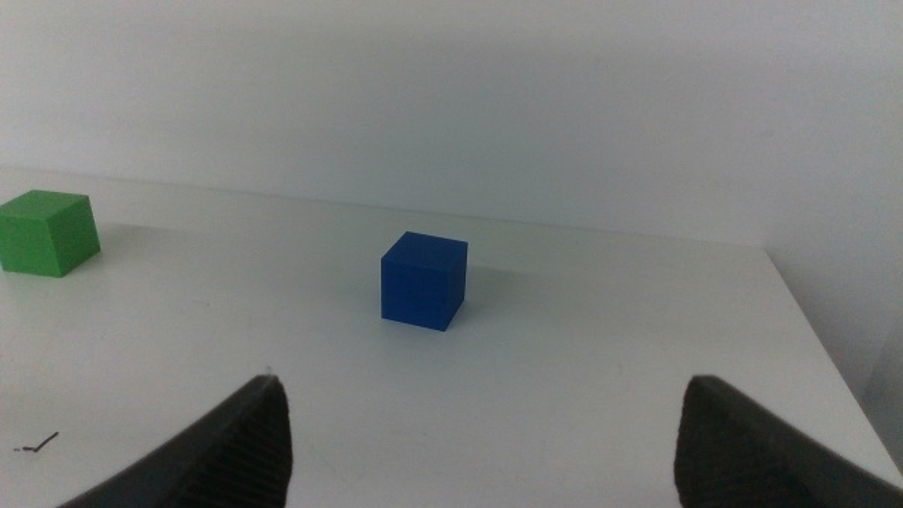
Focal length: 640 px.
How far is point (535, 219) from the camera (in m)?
0.640
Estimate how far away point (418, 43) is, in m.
0.581
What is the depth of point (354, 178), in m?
0.652
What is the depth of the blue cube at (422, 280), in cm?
47.8
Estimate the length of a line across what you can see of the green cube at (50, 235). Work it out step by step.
Physical span ≈ 7.2 cm
Endpoints: (50, 191), (50, 275)
Apparent span = 275 - 191 = 84 px
